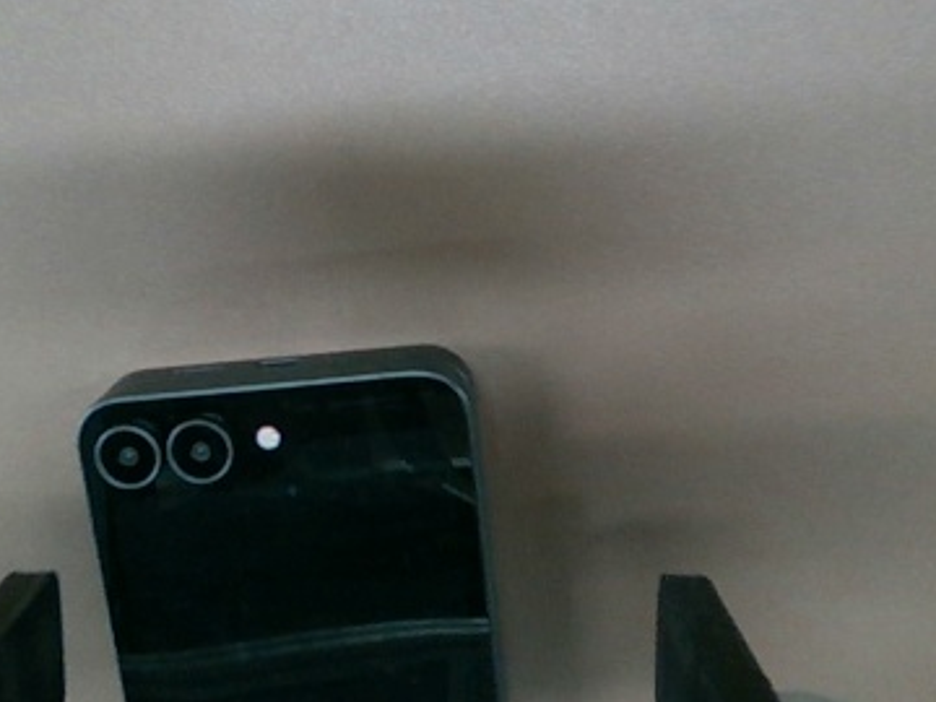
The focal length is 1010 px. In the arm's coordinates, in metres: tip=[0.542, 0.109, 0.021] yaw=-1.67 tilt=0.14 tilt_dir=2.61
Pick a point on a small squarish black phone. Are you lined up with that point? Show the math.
Small squarish black phone: pixel (295, 583)
Where the gripper would land: (372, 540)
Gap right in the picture ≈ -0.014 m
Gap up in the picture ≈ -0.009 m
Picture right, in the arm's axes = (cos(yaw), sin(yaw)) = (cos(-1.67), sin(-1.67)) = (-0.099, -0.995)
Picture up, in the arm's axes = (-sin(yaw), cos(yaw)) = (0.995, -0.099)
Move = gap right × picture right + gap up × picture up = -0.014 × (-0.099, -0.995) + (-0.009) × (0.995, -0.099) = (-0.008, 0.015) m
Goal = tip + move = (0.542, 0.109) + (-0.008, 0.015) = (0.534, 0.124) m
Distance to move = √((-0.008)² + 0.015²) = 0.017 m
Lined up (within 0.02 m)? 0.017 < 0.02, so yes
